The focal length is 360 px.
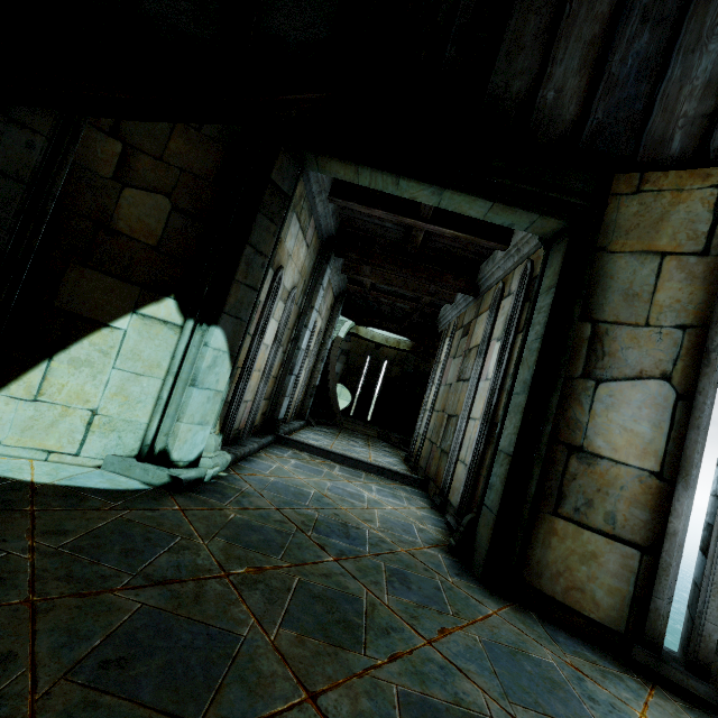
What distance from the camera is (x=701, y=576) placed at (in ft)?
8.75

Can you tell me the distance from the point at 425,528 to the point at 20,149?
5134mm

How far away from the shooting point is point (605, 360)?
3240 millimetres

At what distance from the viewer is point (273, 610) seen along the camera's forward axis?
6.79 feet

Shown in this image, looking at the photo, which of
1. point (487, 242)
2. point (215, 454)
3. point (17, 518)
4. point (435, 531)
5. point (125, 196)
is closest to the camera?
point (17, 518)

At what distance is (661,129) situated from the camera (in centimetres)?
298

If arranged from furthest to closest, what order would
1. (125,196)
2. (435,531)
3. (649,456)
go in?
(435,531)
(125,196)
(649,456)

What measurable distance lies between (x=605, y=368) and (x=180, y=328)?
398 cm

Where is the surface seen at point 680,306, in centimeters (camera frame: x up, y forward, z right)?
(44, 306, 274)

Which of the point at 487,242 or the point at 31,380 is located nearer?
the point at 31,380

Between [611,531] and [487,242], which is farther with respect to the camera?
[487,242]

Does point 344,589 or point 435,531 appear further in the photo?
point 435,531

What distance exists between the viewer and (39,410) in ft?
9.93

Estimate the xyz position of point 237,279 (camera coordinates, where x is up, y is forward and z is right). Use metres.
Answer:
(0.79, 3.57, -1.21)

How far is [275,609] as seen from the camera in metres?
2.09

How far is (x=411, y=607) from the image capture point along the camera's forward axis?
255 cm

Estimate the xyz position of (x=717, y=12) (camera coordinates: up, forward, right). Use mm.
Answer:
(2086, 2164, 2161)

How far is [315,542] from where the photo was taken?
3.11 m

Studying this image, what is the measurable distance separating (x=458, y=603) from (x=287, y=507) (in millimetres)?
1800

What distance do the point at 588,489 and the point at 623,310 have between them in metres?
1.63

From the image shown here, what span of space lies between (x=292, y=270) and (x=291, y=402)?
12.6 ft

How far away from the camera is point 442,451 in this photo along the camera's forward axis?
6367mm

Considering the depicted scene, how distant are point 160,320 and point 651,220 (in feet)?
15.3
